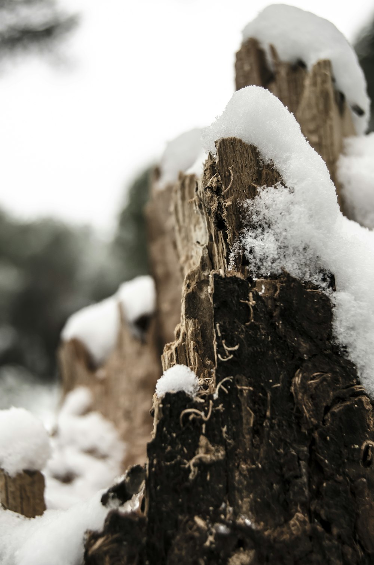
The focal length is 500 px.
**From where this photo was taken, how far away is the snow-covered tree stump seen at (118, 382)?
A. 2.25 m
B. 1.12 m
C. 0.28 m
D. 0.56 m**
D

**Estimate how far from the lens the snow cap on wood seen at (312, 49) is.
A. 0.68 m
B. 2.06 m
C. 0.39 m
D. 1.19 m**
C

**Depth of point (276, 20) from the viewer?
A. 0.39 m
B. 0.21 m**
A

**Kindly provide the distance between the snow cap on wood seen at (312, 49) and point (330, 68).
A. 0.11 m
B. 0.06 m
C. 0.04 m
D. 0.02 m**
D

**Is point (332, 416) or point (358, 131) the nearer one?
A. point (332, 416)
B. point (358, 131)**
A

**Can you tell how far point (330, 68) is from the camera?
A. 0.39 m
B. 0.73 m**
A

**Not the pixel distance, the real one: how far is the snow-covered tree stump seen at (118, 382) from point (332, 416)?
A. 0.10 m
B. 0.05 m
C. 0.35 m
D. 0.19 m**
C

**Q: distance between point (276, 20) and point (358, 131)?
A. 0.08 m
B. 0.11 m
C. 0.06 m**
B

